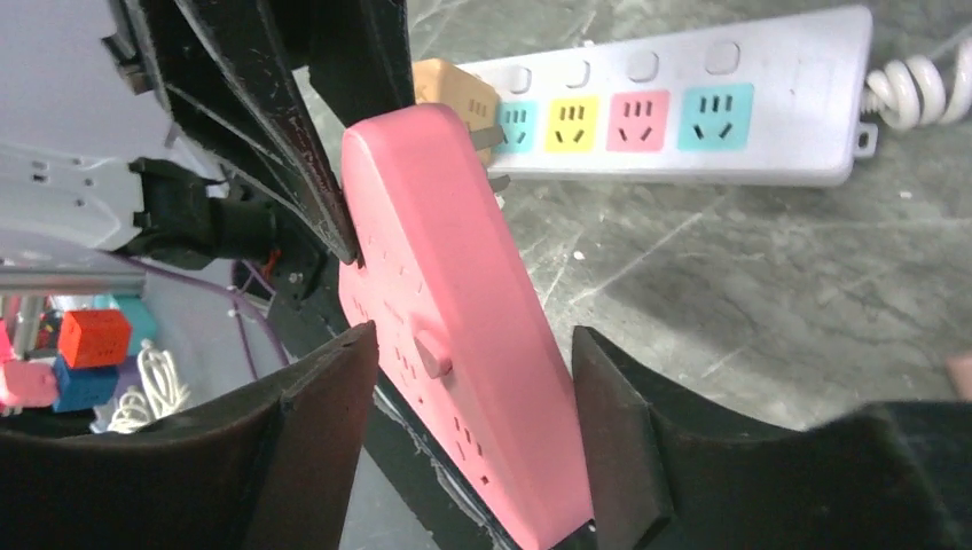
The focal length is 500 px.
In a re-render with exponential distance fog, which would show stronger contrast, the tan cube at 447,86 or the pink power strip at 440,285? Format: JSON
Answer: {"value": "the pink power strip"}
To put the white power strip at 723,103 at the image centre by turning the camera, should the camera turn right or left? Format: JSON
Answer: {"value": "right"}
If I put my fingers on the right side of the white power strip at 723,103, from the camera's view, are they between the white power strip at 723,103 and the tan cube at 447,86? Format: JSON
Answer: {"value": "no"}
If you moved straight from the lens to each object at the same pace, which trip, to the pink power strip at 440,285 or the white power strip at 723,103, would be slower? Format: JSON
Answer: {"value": "the white power strip"}
